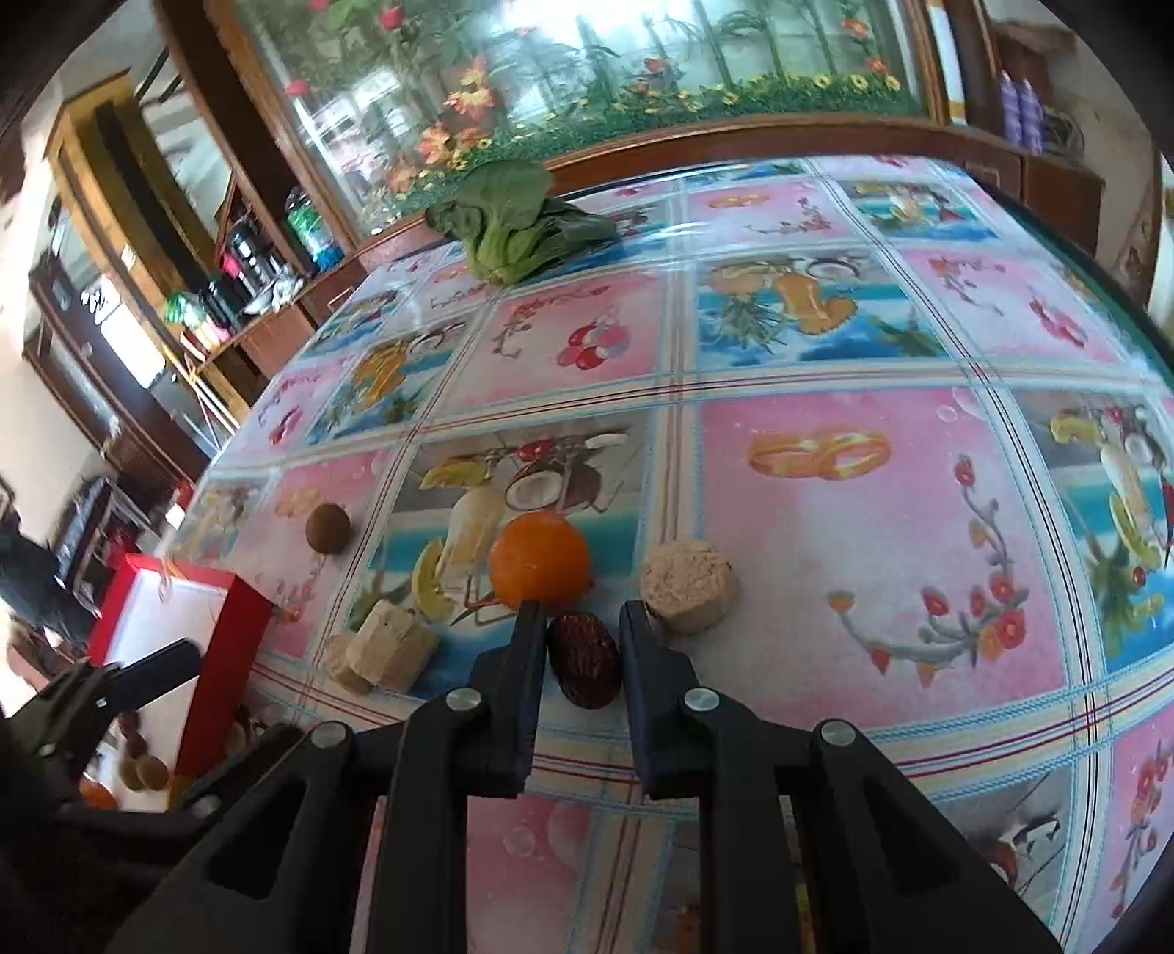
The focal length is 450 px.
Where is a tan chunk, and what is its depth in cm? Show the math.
Location: (687, 581)
Edge pixels: (654, 547), (721, 618)
Apparent span = √((721 − 654)² + (618 − 547)²) = 98 px
Physical span ≈ 2.8 cm
Distance = focal length × physical span ÷ apparent span = 450 × 2.8 ÷ 98 = 12.9 cm
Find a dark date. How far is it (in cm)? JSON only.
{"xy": [585, 654], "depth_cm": 10.8}
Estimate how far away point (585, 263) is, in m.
0.32
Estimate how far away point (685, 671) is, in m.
0.09
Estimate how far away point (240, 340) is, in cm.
123.8
